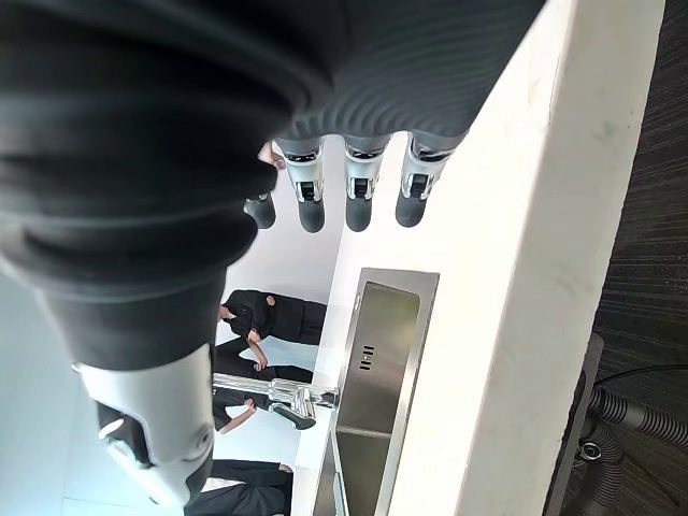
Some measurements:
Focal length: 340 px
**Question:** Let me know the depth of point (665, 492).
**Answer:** Close to 59.3 cm.

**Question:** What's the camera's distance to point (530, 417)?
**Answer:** It's 21.8 cm away.

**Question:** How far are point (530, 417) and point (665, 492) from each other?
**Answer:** Straight line: 68.1 cm.

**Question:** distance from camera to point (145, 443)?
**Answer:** Estimated at 7.1 cm.

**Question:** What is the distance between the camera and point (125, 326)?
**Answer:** 5.3 cm or so.

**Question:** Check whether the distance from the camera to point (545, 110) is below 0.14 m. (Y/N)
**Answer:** N

